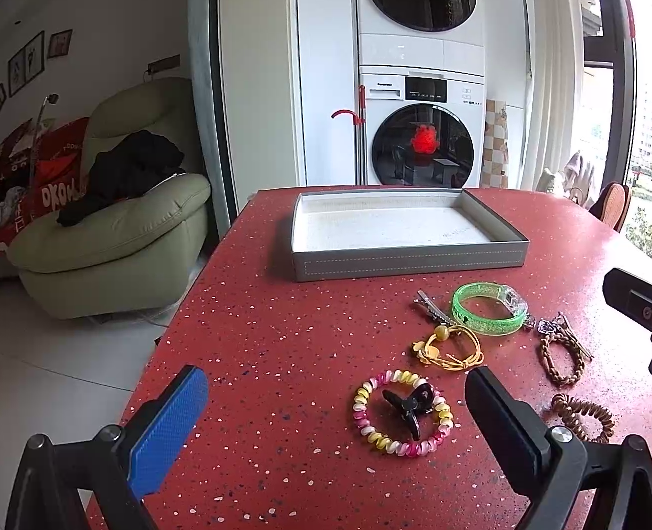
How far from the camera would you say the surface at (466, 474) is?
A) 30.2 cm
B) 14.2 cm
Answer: B) 14.2 cm
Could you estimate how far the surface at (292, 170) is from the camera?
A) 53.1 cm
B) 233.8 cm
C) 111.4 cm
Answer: C) 111.4 cm
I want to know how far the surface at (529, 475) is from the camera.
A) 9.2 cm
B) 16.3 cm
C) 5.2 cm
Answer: C) 5.2 cm
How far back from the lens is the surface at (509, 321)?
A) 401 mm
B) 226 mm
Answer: B) 226 mm
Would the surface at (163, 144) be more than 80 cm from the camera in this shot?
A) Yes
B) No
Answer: A) Yes
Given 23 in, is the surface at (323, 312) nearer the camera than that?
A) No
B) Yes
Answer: B) Yes
